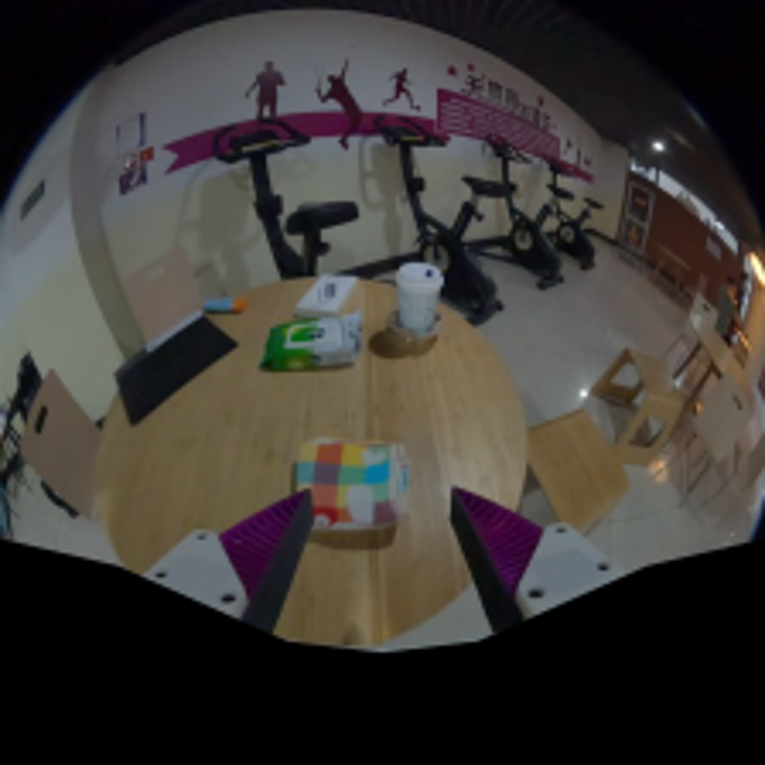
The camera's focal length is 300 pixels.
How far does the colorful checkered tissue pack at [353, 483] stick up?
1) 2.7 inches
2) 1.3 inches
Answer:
1
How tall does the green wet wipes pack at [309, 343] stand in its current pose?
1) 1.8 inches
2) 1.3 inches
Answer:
1
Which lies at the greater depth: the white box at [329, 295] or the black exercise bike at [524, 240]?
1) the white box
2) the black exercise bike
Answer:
2
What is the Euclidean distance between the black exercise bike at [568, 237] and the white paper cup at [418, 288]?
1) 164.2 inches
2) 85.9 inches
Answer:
1
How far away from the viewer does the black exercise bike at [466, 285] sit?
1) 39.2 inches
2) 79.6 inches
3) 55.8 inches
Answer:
2
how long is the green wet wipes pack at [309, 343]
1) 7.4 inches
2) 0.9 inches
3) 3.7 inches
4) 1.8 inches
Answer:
1
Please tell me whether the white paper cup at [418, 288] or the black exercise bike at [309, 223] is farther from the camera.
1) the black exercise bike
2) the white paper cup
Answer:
1
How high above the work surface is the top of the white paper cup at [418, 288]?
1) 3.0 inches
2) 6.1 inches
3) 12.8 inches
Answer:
2
